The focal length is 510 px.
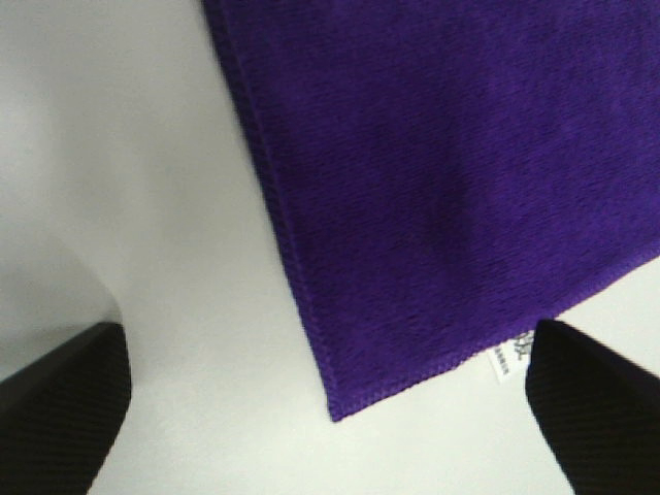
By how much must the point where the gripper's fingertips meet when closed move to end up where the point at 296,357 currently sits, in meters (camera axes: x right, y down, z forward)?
(-0.008, 0.002, 0.010)

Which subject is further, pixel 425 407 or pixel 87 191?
pixel 425 407

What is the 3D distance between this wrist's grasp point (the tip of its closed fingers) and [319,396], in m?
0.021

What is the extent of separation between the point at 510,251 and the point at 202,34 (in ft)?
0.345

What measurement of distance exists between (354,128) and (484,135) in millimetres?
40

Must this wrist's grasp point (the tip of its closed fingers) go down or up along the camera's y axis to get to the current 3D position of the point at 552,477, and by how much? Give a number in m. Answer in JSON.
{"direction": "down", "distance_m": 0.059}

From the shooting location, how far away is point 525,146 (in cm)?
14.8

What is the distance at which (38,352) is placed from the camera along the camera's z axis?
107 mm

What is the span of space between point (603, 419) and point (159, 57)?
108mm

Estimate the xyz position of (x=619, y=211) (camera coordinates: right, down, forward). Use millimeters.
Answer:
(97, -4, 170)

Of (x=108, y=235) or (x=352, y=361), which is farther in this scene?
(x=352, y=361)

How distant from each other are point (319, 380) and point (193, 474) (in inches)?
1.52

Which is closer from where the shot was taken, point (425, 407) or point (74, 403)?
point (74, 403)

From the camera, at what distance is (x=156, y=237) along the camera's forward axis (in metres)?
0.110

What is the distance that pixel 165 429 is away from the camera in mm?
122

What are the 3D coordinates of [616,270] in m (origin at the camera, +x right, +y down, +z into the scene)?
(0.096, 0.015, 0.171)

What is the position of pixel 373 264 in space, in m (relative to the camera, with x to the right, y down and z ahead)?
(0.012, 0.011, 0.136)

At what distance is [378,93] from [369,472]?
4.25 inches

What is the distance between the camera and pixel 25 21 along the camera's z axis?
0.092m

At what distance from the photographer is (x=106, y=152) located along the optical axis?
102mm

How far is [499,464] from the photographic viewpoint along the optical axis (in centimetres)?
17.1

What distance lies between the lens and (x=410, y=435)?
0.152 metres

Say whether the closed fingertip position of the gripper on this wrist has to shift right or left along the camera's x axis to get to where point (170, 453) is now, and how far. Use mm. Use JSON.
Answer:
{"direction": "left", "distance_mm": 38}

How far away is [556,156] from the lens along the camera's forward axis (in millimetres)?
154
